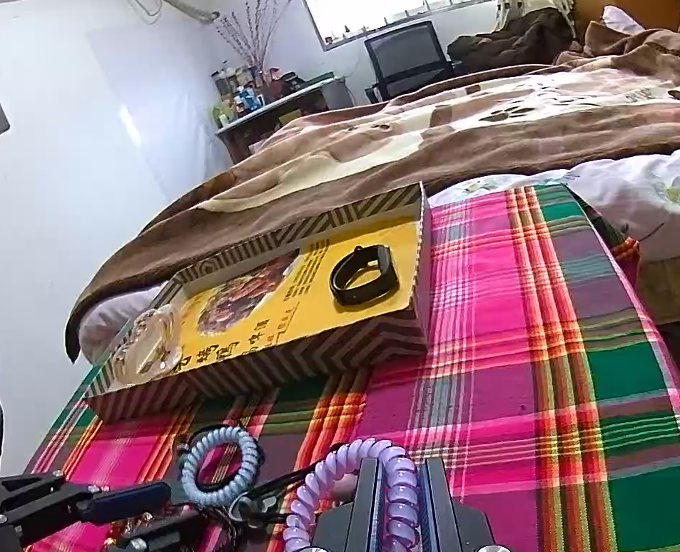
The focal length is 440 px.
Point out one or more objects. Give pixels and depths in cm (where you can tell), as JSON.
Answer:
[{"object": "brown blanket", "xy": [508, 120]}, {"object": "purple coil hair tie", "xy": [392, 512]}, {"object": "counter", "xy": [579, 383], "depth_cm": 18.7}]

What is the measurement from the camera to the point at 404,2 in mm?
2402

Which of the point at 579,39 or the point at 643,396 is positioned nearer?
the point at 643,396

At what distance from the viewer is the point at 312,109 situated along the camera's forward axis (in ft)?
8.348

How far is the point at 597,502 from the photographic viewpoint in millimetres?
133

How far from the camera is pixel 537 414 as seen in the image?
185 mm

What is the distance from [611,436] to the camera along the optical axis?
6.08 inches

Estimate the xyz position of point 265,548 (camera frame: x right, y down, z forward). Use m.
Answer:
(-0.040, 0.129, 0.181)

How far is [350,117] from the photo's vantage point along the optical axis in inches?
70.25

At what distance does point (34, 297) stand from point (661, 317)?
5.758 ft

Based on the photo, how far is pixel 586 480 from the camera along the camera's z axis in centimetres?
14.3

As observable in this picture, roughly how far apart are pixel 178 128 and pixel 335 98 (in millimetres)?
912

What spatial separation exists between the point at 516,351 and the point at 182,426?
24.5 cm

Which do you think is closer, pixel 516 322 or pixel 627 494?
pixel 627 494

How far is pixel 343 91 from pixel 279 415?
263.8cm

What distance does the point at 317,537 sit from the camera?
0.083 metres

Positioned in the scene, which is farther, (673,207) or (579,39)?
(579,39)

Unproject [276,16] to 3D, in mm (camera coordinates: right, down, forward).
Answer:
(-467, -1746, 2546)
